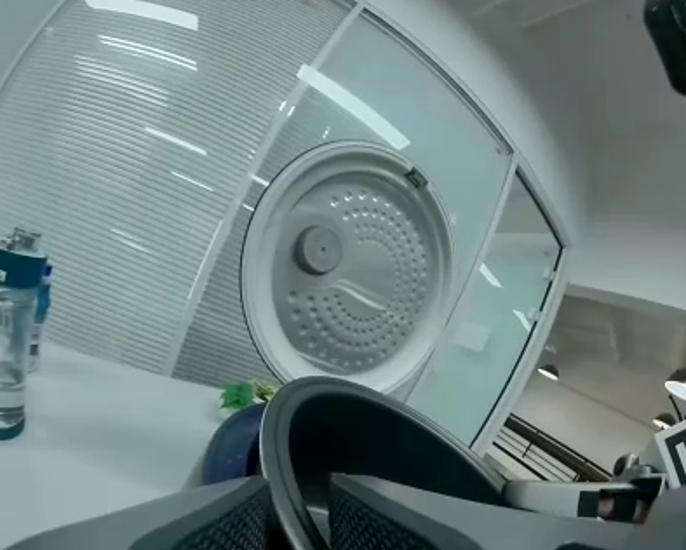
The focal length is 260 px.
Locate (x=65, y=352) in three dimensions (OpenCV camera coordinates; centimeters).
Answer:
(-58.6, 12.7, 36.0)

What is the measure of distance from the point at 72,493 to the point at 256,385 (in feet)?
1.517

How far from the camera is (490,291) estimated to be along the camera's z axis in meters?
1.557

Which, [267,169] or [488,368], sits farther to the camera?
[488,368]

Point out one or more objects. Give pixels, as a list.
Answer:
- rice cooker (230, 451)

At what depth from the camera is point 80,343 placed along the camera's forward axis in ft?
2.025

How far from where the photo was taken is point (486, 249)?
1.367m

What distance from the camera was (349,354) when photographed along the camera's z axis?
27.2 cm

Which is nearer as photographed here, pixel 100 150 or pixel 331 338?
pixel 331 338

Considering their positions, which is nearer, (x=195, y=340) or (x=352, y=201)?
(x=352, y=201)

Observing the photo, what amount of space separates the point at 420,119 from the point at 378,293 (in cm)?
118.8

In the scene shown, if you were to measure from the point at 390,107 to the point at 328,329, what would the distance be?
1171mm

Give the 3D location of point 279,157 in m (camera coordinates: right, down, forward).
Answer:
(-0.210, -0.421, 0.915)

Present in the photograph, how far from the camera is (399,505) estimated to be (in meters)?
0.064

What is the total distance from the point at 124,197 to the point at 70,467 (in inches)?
32.15

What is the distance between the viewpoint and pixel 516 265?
65.55 inches

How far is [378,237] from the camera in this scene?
0.933 feet

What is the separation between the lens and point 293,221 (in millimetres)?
229
